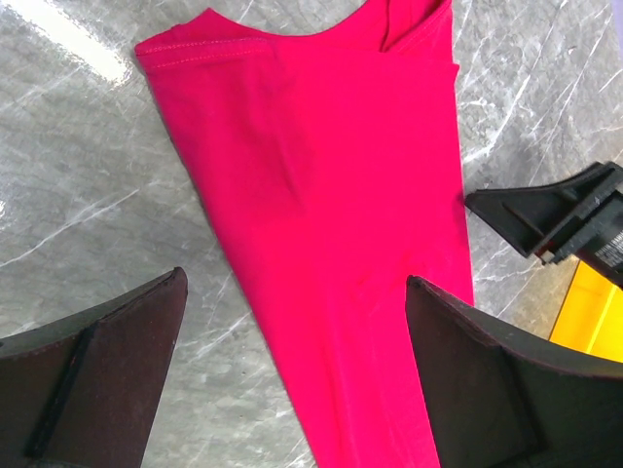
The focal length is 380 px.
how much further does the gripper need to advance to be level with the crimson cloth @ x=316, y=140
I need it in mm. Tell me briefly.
The approach depth from the fingertips to the crimson cloth @ x=316, y=140 is about 156 millimetres.
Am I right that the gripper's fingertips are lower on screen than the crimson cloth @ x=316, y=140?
Yes.
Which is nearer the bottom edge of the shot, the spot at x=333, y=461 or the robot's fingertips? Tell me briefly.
The spot at x=333, y=461 is closer to the bottom edge than the robot's fingertips.
